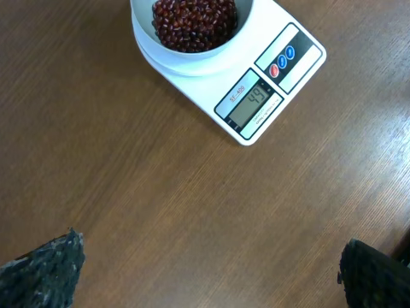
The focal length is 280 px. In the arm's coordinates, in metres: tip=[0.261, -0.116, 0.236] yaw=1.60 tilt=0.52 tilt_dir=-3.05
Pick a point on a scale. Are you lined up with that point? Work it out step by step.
Scale: pixel (229, 85)
Going straight down, the gripper lands at: (222, 194)
Gap right in the picture ≈ 0.007 m
Gap up in the picture ≈ 0.128 m
Picture right, in the arm's axes = (cos(yaw), sin(yaw)) = (cos(1.60), sin(1.60)) = (-0.029, 1.000)
Picture up, in the arm's axes = (-sin(yaw), cos(yaw)) = (-1.000, -0.029)
Move = gap right × picture right + gap up × picture up = 0.007 × (-0.029, 1.000) + 0.128 × (-1.000, -0.029) = (-0.128, 0.003) m
Goal = tip + move = (0.261, -0.116) + (-0.128, 0.003) = (0.133, -0.113) m
Distance to move = √((-0.128)² + 0.003²) = 0.128 m
Lined up (within 0.02 m)? 0.128 ≥ 0.02, so no
